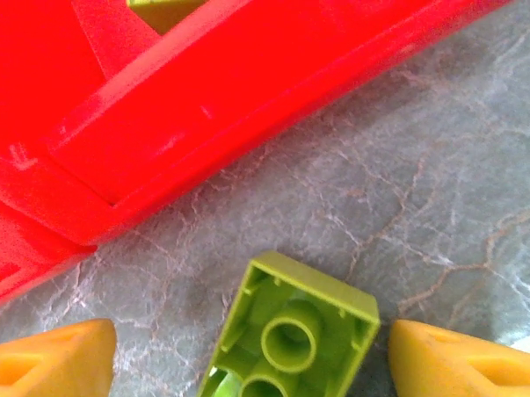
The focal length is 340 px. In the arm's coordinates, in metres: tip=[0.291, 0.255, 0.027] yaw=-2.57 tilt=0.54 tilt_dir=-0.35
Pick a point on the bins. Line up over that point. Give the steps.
Bins: at (143, 132)
Spot straight below the gripper: (253, 337)
Gap right in the picture ≈ -0.012 m
Gap up in the picture ≈ 0.051 m
Picture right, in the arm's axes = (cos(yaw), sin(yaw)) = (cos(-2.57), sin(-2.57)) = (-0.841, -0.541)
Picture up, in the arm's axes = (-sin(yaw), cos(yaw)) = (0.541, -0.841)
Move = gap right × picture right + gap up × picture up = -0.012 × (-0.841, -0.541) + 0.051 × (0.541, -0.841) = (0.038, -0.036) m
Target = tip + move = (0.291, 0.255) + (0.038, -0.036) = (0.329, 0.219) m
Distance to move = √(0.038² + (-0.036)²) = 0.052 m
Already lined up (within 0.02 m)? 0.052 ≥ 0.02, so no
